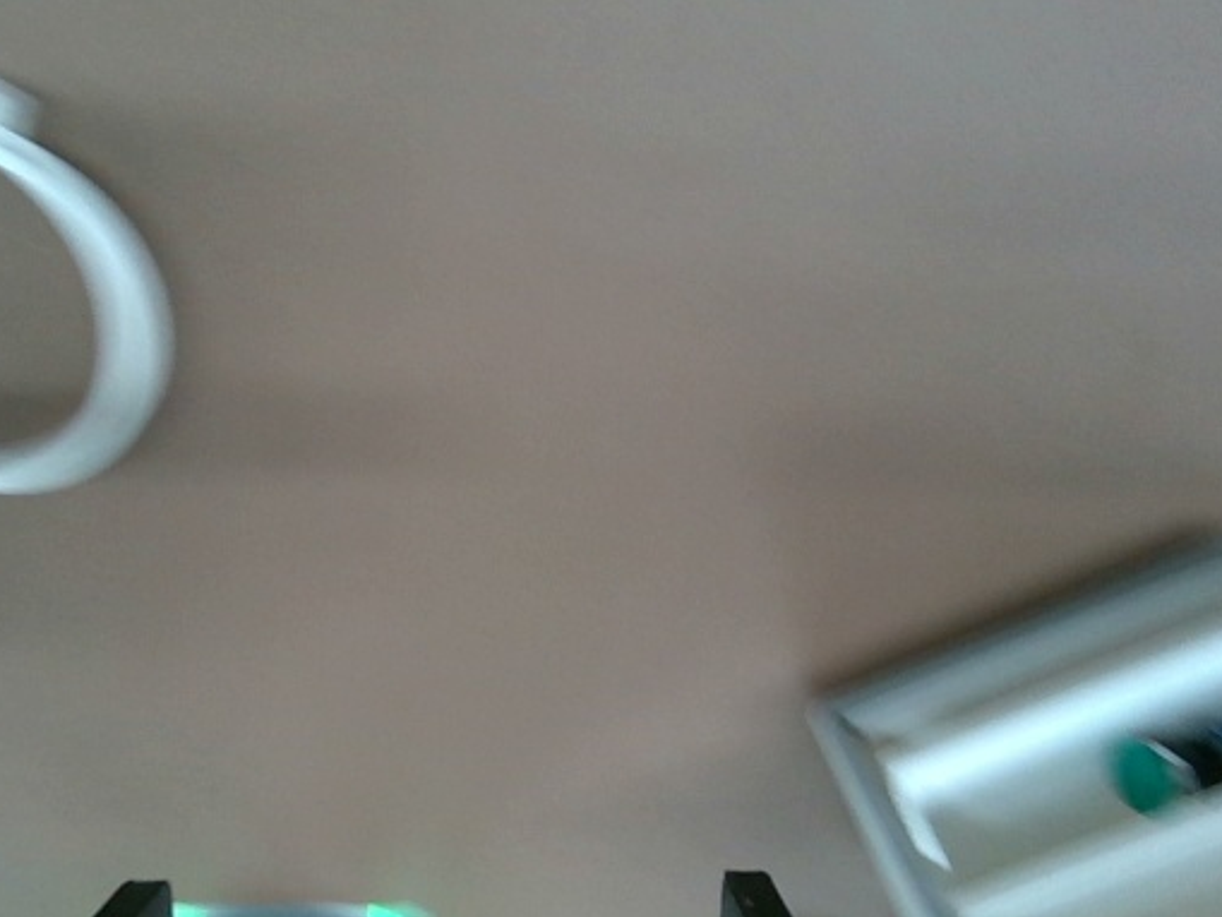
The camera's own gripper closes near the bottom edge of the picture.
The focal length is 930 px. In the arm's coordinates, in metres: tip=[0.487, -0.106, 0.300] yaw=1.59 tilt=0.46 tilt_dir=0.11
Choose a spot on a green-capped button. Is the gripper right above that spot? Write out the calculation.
Green-capped button: pixel (1153, 776)
Where the gripper would land: (452, 334)
Gap right in the picture ≈ 0.331 m
Gap up in the picture ≈ -0.198 m
Picture right, in the arm's axes = (cos(yaw), sin(yaw)) = (cos(1.59), sin(1.59)) = (-0.019, 1.000)
Picture up, in the arm's axes = (-sin(yaw), cos(yaw)) = (-1.000, -0.019)
Move = gap right × picture right + gap up × picture up = 0.331 × (-0.019, 1.000) + (-0.198) × (-1.000, -0.019) = (0.192, 0.335) m
New position = tip + move = (0.487, -0.106) + (0.192, 0.335) = (0.679, 0.229) m
Length of the move = √(0.192² + 0.335²) = 0.386 m
Lined up (within 0.02 m)? 0.386 ≥ 0.02, so no
